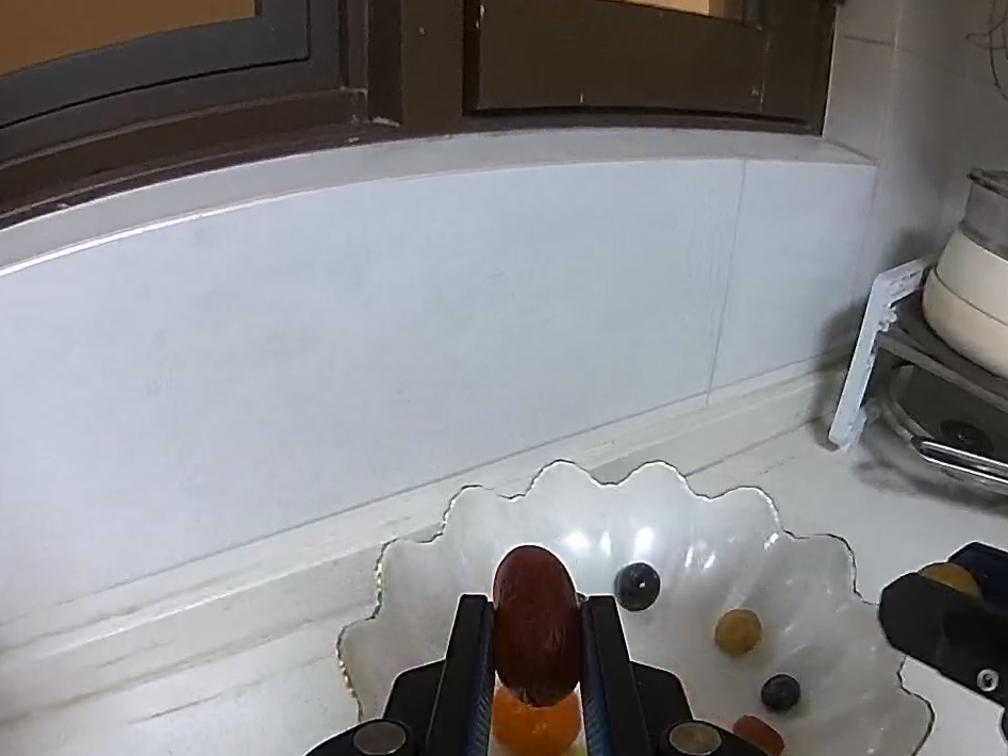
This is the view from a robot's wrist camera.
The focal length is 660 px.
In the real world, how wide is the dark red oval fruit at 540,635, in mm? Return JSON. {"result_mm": 16}
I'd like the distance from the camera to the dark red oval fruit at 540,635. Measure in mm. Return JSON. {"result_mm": 111}
